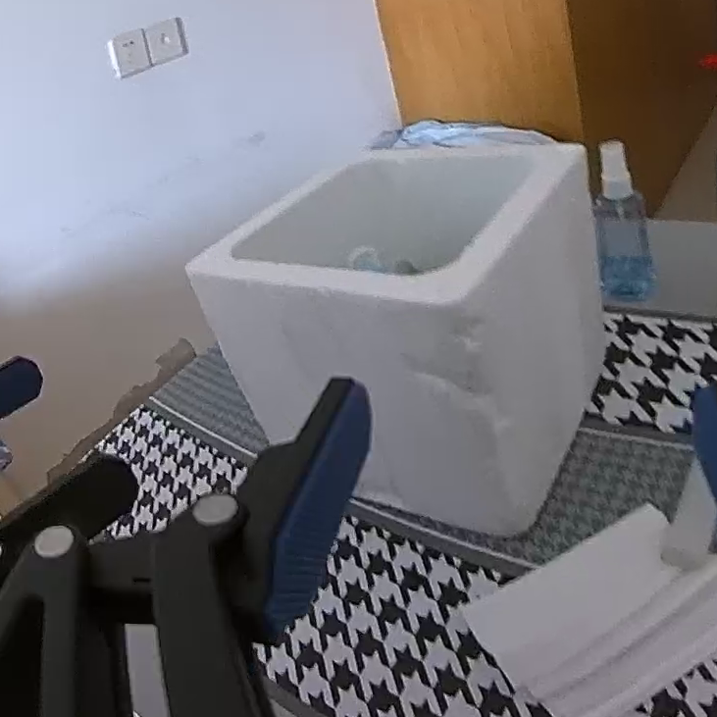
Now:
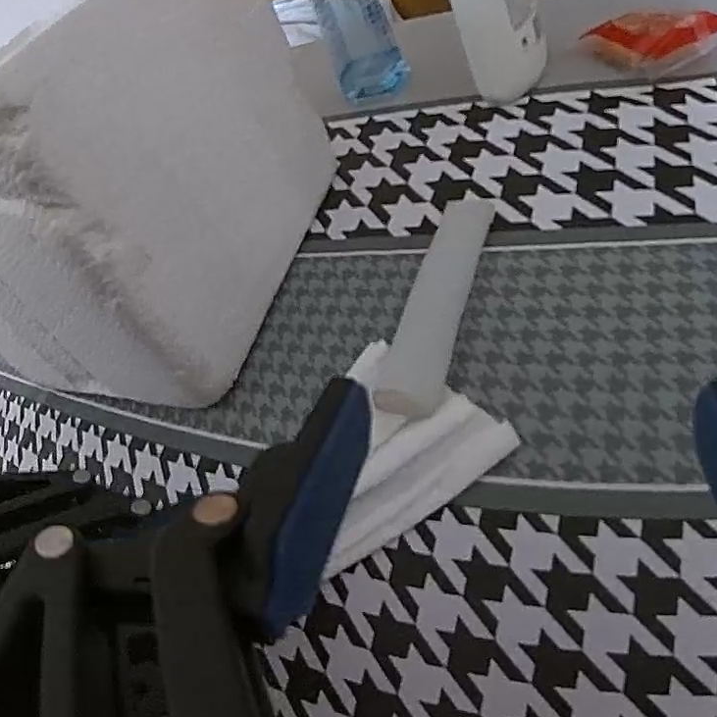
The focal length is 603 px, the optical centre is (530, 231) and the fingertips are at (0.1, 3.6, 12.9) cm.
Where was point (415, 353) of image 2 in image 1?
[691, 526]
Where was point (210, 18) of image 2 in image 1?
[567, 238]
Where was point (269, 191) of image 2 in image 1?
[576, 379]
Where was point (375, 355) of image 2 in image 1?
[654, 521]
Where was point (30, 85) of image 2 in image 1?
[491, 303]
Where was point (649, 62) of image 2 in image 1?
out of view
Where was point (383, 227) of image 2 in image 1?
[651, 421]
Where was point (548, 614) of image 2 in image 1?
out of view
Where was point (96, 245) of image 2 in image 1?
[496, 422]
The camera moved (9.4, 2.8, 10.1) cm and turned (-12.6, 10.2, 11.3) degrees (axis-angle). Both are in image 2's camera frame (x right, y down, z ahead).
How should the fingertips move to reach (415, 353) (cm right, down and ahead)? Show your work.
In image 1: (691, 526)
Lens distortion: too large to triangulate
Depth: about 21.0 cm
Right of the camera: about -4.1 cm
Down from the camera: about 4.4 cm
Offset = (right, down, depth) - fingertips = (-4.1, 4.4, 21.0) - (0.1, 3.6, 12.9) = (-4.2, 0.8, 8.1) cm
Between the fingers? no
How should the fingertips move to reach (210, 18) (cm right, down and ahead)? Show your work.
In image 1: (567, 238)
Lens distortion: too large to triangulate
Depth: about 21.7 cm
Right of the camera: about -13.5 cm
Down from the camera: about -9.0 cm
Offset = (right, down, depth) - fingertips = (-13.5, -9.0, 21.7) - (0.1, 3.6, 12.9) = (-13.6, -12.6, 8.8) cm
Between the fingers? no
